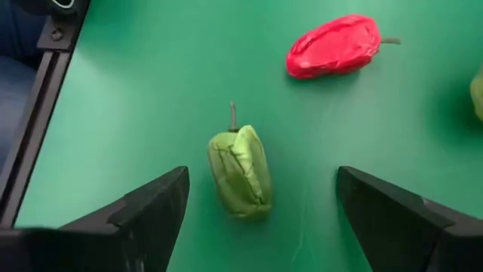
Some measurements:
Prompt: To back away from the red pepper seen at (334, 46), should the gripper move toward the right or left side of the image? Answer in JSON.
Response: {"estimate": "left"}

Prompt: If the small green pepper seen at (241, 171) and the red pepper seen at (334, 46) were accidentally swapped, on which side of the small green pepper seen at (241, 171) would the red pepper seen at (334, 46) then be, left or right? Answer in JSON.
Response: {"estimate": "left"}

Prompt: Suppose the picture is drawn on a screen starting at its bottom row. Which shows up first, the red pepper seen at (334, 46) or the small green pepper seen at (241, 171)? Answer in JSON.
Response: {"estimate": "the small green pepper"}

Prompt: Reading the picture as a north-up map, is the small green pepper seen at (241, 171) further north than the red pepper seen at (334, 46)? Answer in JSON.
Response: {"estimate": "no"}

